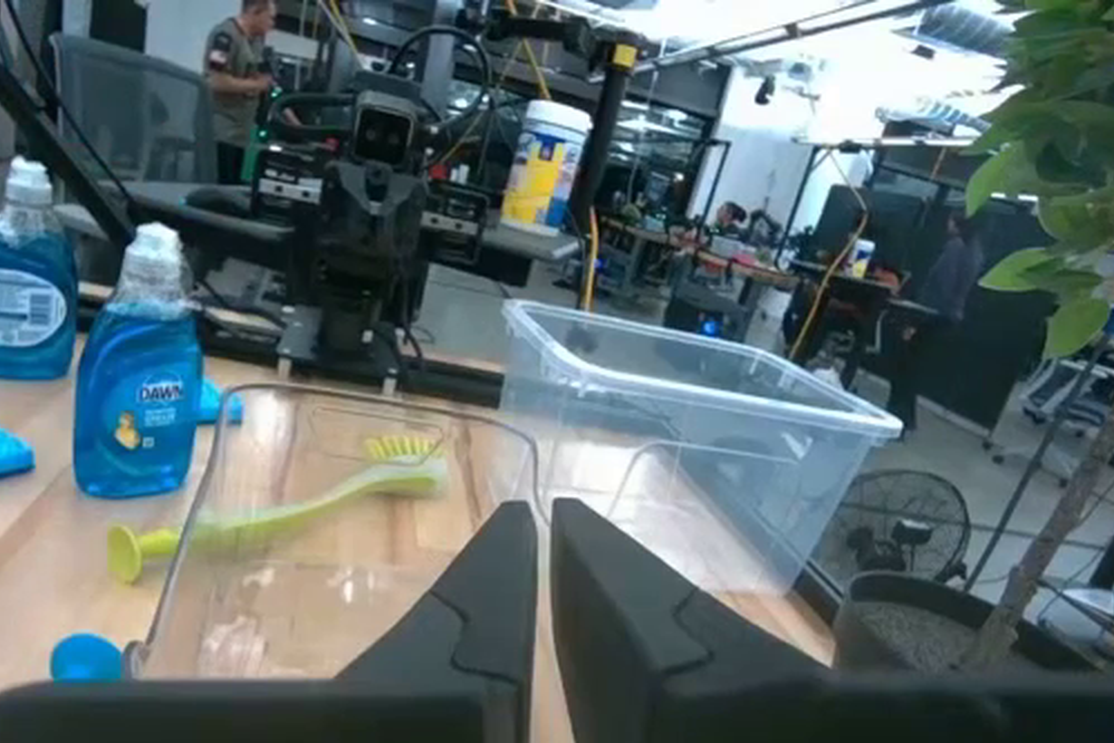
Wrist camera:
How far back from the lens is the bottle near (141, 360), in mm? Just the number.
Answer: 420
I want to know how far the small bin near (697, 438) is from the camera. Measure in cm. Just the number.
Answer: 44.9
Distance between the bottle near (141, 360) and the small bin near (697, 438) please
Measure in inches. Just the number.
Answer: 13.3
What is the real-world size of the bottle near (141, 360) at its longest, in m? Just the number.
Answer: 0.165
